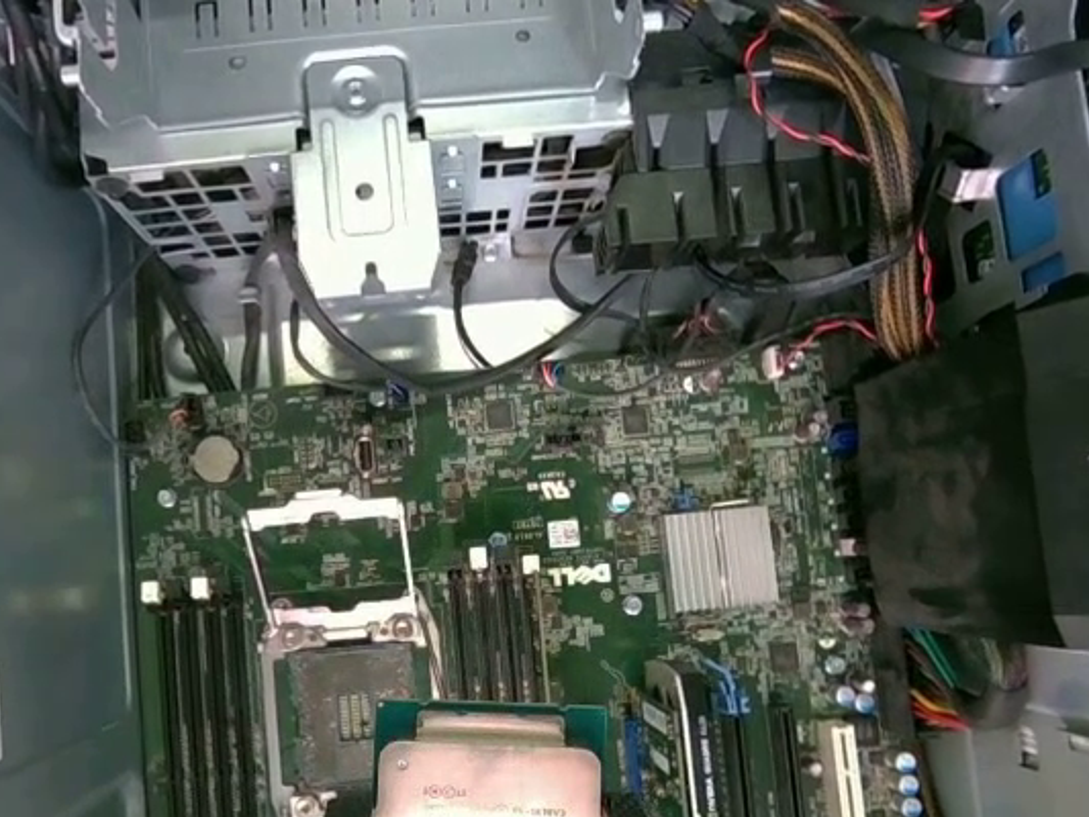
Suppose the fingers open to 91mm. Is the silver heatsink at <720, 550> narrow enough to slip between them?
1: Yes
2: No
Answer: 1
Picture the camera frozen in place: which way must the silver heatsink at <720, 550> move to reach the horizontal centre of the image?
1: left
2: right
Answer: 1
